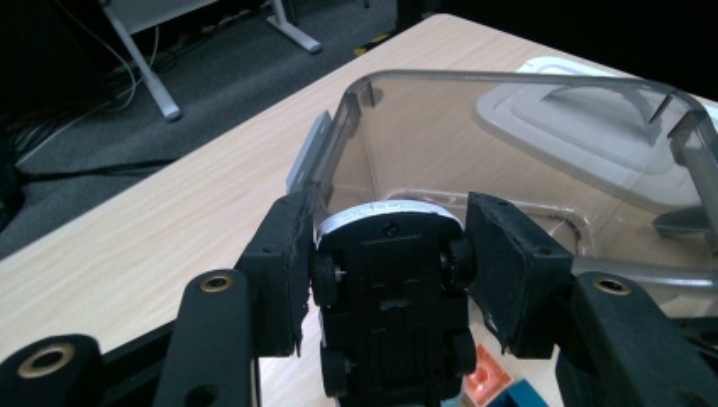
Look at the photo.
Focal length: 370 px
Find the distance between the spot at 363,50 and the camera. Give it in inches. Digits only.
71.2
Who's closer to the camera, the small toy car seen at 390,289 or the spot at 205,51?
small toy car seen at 390,289
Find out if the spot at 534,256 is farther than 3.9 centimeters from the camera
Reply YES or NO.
YES
